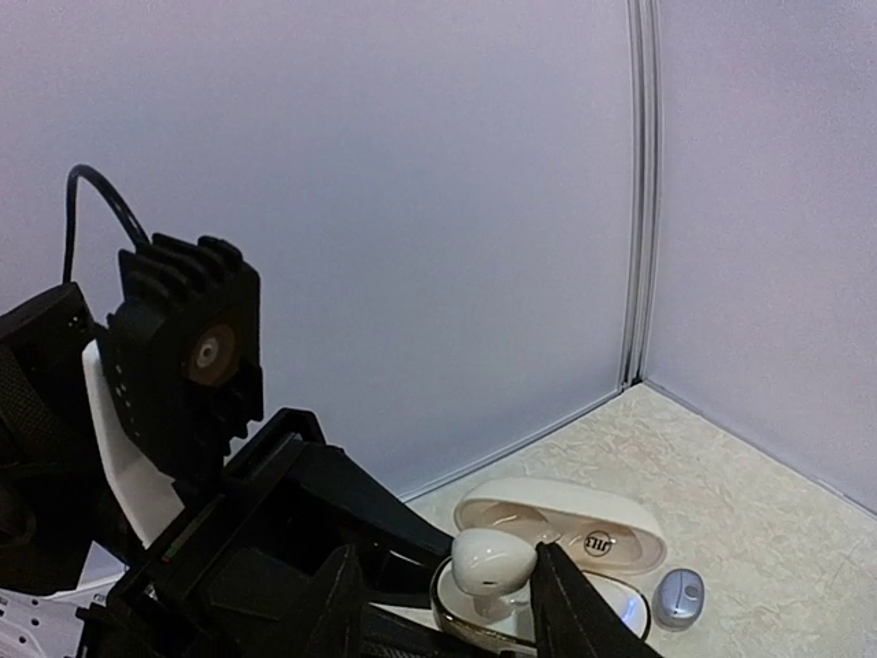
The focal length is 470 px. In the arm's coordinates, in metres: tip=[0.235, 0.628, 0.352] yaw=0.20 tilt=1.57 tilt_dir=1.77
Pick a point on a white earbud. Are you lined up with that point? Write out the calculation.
White earbud: at (491, 561)
Going straight down, the gripper lands at: (450, 590)
Offset right in the image: about 0.010 m
Offset up in the image: about -0.003 m
Image right, in the arm's axes = (cos(yaw), sin(yaw)) = (cos(0.20), sin(0.20)) = (0.980, 0.199)
Image up, in the arm's axes = (-sin(yaw), cos(yaw)) = (-0.199, 0.980)
Move = offset right * image right + offset up * image up = 0.010 * (0.980, 0.199) + (-0.003) * (-0.199, 0.980) = (0.010, -0.001) m
Goal = tip + move = (0.235, 0.628) + (0.010, -0.001) = (0.245, 0.627) m
Distance to move = sqrt(0.010^2 + (-0.001)^2) = 0.010 m
Lined up (within 0.02 m)? 0.010 < 0.02, so yes
